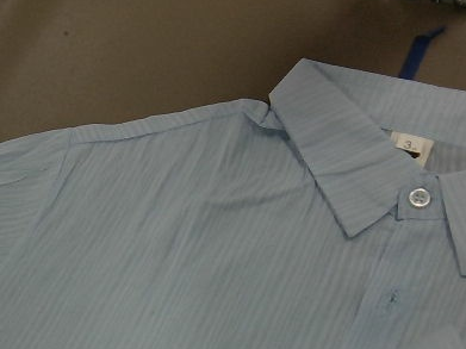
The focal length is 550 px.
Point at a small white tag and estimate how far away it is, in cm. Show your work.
Location: (416, 145)
Opposite edges: (391, 139), (429, 154)
Span in the image = sqrt((429 - 391)^2 + (154 - 139)^2) = 41 px
Actual span: about 2.4 cm
Distance from the camera = focal length * actual span / span in the image = 550 * 2.4 / 41 = 32.2 cm
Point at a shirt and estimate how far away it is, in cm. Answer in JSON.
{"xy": [238, 318], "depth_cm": 34.1}
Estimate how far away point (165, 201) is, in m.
0.388
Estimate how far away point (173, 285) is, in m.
0.362
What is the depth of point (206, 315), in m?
0.348
